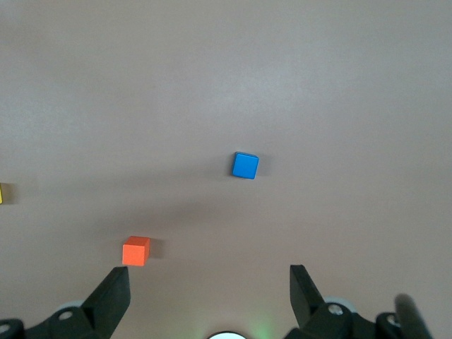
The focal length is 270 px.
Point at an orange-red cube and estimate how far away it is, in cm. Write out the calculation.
Position in the image: (135, 248)
Edges: (135, 264), (137, 236)
Size in pixels = √((137 − 135)² + (264 − 236)²) = 28 px
Physical size ≈ 6.5 cm
Depth = focal length × physical size ÷ size in pixels = 270 × 6.5 ÷ 28 = 62.7 cm
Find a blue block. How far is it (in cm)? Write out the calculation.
Position in the image: (245, 162)
Edges: (233, 163), (256, 168)
Size in pixels = √((256 − 233)² + (168 − 163)²) = 24 px
Physical size ≈ 5.1 cm
Depth = focal length × physical size ÷ size in pixels = 270 × 5.1 ÷ 24 = 57.4 cm
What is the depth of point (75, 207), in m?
0.656
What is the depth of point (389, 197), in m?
0.666
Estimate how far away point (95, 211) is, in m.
0.658
